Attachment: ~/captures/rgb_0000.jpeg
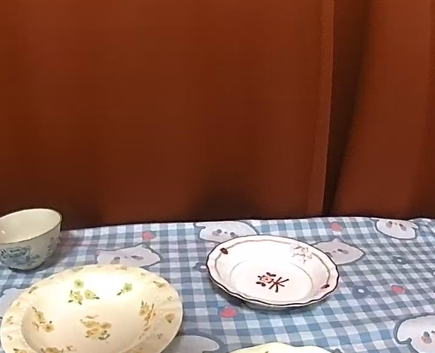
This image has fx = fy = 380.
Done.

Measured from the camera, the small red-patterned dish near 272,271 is 522mm away.
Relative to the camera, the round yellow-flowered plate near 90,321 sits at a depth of 401mm.
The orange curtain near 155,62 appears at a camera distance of 575mm.
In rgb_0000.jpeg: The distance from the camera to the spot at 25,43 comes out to 524mm.
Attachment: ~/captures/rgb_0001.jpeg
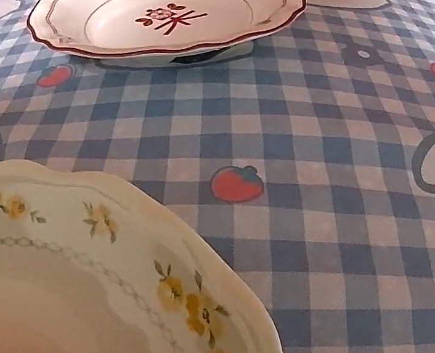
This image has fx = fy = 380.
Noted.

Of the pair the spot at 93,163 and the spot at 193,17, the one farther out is the spot at 193,17.
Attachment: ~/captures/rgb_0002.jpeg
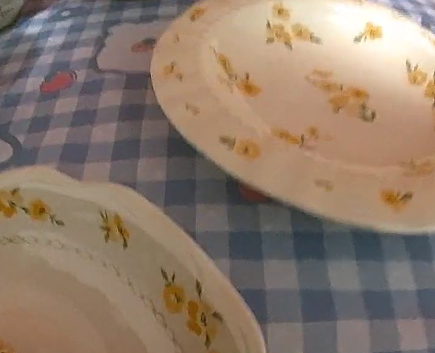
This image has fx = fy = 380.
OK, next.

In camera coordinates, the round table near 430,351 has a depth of 137mm.
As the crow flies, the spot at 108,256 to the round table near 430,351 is 144mm.
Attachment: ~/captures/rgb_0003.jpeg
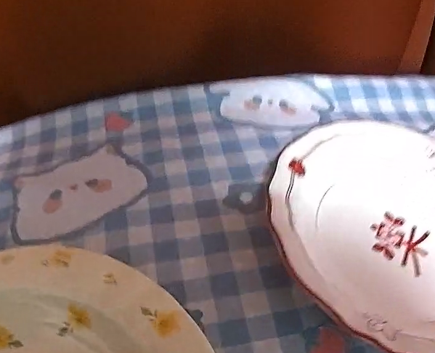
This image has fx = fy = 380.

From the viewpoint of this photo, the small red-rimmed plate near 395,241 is 219mm away.
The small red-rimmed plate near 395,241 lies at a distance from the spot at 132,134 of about 211mm.
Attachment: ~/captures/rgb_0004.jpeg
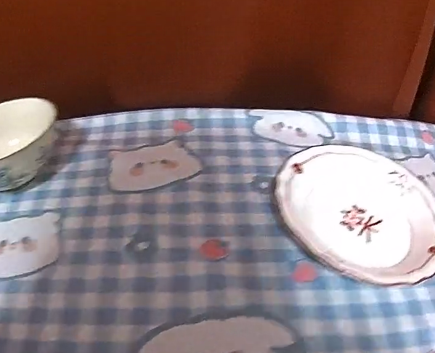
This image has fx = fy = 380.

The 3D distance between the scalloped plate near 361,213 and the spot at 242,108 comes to 217mm.
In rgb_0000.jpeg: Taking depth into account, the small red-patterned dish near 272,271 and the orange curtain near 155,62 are 361mm apart.
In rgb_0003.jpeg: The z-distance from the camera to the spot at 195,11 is 303mm.
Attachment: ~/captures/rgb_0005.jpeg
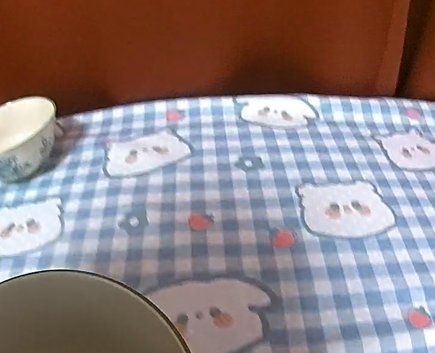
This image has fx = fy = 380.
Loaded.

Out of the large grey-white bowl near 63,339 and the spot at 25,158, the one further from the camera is the spot at 25,158.
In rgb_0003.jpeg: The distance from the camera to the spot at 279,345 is 178mm.
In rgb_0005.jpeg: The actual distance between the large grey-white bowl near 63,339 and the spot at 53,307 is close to 15mm.
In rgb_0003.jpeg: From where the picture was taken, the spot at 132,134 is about 304mm away.
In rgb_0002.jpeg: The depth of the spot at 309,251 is 164mm.
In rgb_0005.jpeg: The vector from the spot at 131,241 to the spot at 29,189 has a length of 163mm.
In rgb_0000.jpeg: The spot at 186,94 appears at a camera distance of 601mm.
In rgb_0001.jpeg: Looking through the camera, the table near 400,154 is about 184mm away.
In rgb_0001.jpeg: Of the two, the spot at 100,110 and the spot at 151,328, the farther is the spot at 100,110.
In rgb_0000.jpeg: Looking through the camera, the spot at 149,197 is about 654mm away.
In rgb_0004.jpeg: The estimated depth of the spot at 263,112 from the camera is 482mm.
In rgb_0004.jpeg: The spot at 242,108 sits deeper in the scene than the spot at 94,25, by 102mm.
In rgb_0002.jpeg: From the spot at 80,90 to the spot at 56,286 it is 141mm.
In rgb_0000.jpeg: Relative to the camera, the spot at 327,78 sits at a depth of 606mm.
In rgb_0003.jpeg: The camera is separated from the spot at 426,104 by 345mm.
